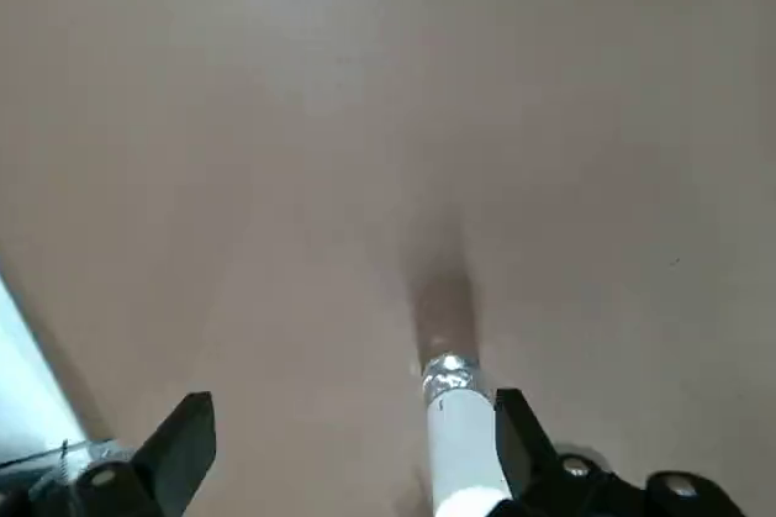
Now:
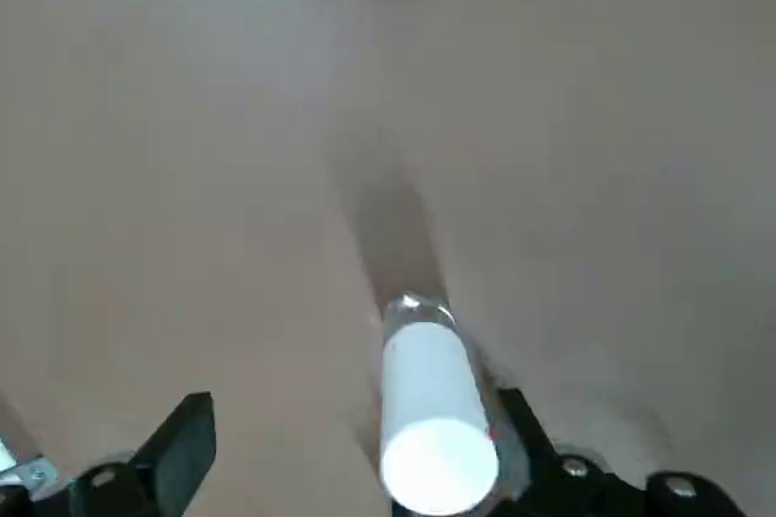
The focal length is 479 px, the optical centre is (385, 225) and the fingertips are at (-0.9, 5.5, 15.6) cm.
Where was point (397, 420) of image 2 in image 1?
[443, 485]
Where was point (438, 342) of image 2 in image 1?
[473, 409]
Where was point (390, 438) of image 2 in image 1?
[436, 501]
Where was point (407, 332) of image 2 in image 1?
[447, 398]
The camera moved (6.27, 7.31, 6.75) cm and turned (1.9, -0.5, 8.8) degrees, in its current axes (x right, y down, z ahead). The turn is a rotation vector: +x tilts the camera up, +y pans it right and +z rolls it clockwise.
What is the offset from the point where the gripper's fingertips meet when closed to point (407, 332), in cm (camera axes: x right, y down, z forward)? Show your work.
Match in image 1: (447, 398)
Lens distortion: small
With the camera's turn undone = (447, 398) rotated by (-1.9, 0.5, -8.8) degrees = (479, 404)
Disparity in x = 479 − 407 = 72 px
Pixels from centre = 479 − 385 = 94 px
Depth = (focal length × move right − pixels from centre × move ahead) ÷ disparity = (479 × 6.27 − 94 × 6.75) ÷ 72 = (3003.33 − 634.5) ÷ 72 = 2368.83 ÷ 72 = 32.9 cm
Right of the camera = (x − centre x) × depth ÷ focal length = (407 − 385) × 32.9 ÷ 479 = 1.5 cm
Down from the camera = (y − centre y) × depth ÷ focal length = (332 − 225) × 32.9 ÷ 479 = 7.3 cm
Offset = (right, down, depth) − fingertips = (1.5, 7.3, 32.9) − (-0.9, 5.5, 15.6) = (2.4, 1.8, 17.3) cm
Is that point where the fingertips would close? no
